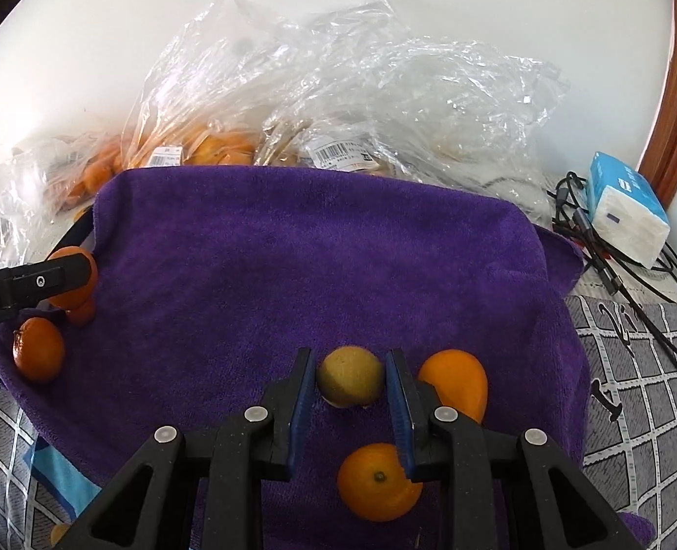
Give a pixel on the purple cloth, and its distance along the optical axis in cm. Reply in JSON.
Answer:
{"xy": [319, 264], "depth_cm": 18.0}

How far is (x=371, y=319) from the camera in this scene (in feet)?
0.51

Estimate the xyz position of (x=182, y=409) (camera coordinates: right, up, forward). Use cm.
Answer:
(-7.5, -6.3, 11.9)

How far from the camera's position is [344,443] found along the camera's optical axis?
0.11 metres

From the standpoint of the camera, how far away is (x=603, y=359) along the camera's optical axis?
0.406 feet

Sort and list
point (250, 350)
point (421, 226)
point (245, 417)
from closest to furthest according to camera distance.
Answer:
point (245, 417)
point (250, 350)
point (421, 226)

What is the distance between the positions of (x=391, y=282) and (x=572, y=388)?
0.370ft

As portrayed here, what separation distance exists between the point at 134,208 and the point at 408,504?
0.27 meters

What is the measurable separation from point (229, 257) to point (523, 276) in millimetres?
172

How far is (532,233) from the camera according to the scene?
155 mm

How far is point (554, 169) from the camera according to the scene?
11.75 inches

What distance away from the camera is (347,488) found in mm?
81

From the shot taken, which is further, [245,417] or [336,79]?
[336,79]

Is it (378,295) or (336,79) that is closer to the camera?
(378,295)

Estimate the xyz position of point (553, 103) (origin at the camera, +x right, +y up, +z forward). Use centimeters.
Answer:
(20.4, 16.7, 19.9)

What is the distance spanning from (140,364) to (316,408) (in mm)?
100

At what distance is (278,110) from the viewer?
257 mm

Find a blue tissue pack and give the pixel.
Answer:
(628, 212)

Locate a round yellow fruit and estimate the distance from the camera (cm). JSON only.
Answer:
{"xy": [350, 375], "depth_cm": 10.7}

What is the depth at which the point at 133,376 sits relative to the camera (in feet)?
0.42
